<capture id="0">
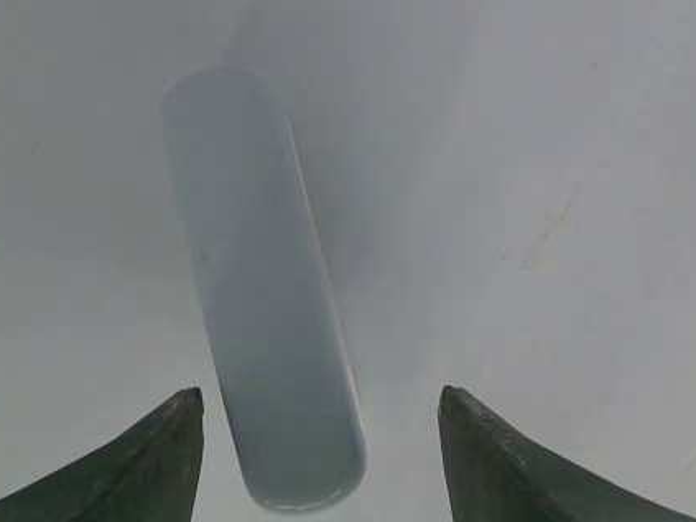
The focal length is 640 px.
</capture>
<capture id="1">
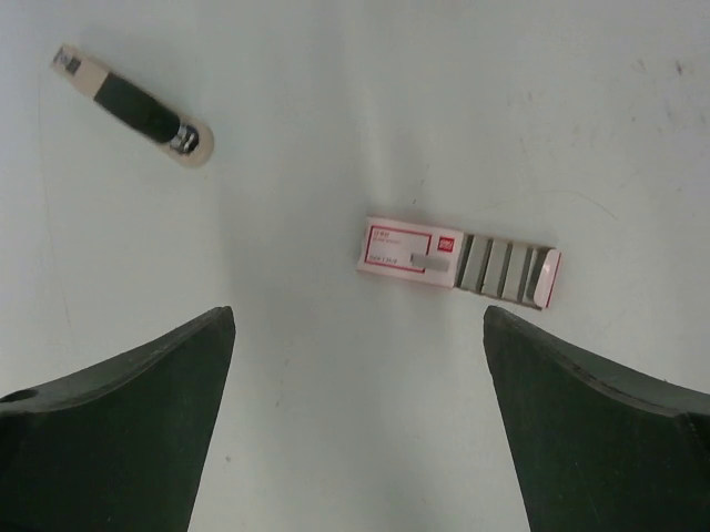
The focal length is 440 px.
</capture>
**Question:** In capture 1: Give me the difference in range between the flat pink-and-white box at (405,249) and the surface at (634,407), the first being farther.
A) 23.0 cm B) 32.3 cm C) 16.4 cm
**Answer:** A

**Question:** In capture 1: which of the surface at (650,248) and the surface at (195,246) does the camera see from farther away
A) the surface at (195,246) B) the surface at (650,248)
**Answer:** A

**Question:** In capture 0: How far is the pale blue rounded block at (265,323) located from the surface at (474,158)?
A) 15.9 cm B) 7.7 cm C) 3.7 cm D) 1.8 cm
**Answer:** B

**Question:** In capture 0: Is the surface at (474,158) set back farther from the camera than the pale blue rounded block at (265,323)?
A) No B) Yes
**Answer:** B

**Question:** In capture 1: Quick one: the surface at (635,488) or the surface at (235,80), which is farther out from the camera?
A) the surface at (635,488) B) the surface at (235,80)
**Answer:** B

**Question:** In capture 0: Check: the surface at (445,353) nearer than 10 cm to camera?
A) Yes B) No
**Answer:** B

